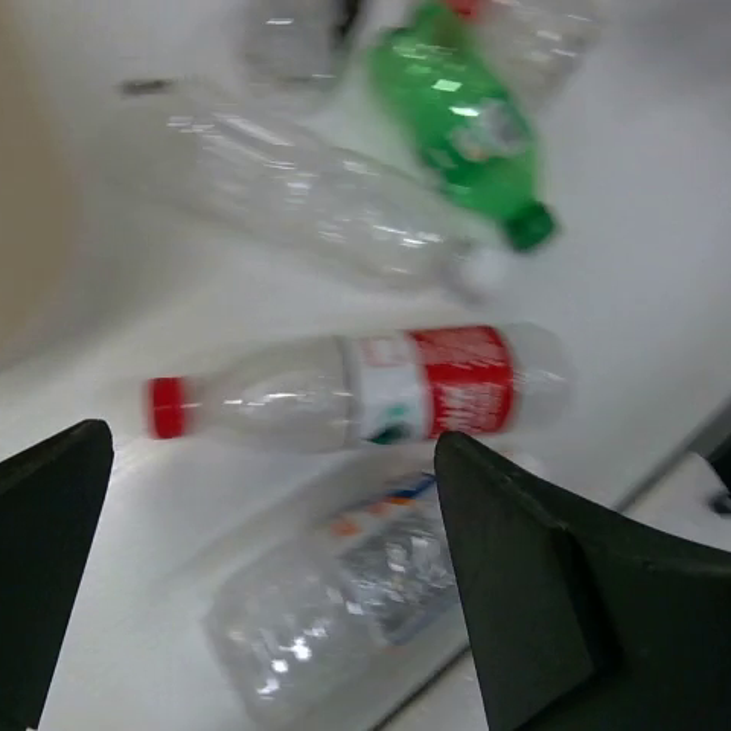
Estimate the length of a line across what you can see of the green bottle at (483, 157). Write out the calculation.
Physical span ≈ 15.4 cm
Endpoints: (401, 26), (538, 244)
Span in pixels = sqrt((538 - 401)^2 + (244 - 26)^2) = 257 px
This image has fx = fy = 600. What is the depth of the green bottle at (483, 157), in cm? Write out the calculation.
Depth = focal length * physical span / span in pixels = 600 * 15.4 / 257 = 36.0 cm
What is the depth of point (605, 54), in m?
0.427
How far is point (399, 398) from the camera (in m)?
0.301
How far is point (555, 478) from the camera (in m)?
0.370
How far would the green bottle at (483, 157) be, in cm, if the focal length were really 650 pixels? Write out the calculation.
Depth = focal length * physical span / span in pixels = 650 * 15.4 / 257 = 38.9 cm
